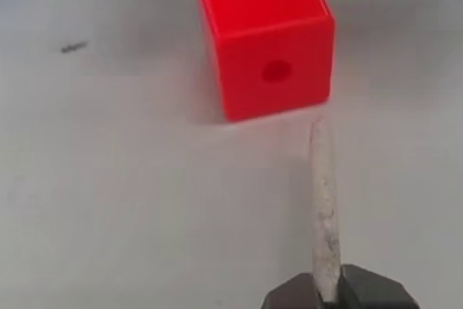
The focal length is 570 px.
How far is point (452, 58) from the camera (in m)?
0.16
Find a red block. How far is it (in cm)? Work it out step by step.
Position in the image: (269, 22)
Endpoints: (208, 44), (332, 18)
Size in the image = √((332 − 208)² + (44 − 18)²) = 127 px
True size ≈ 2.9 cm
Depth = focal length × true size ÷ size in the image = 570 × 2.9 ÷ 127 = 13.0 cm
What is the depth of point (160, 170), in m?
0.14
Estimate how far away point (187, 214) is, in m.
0.13
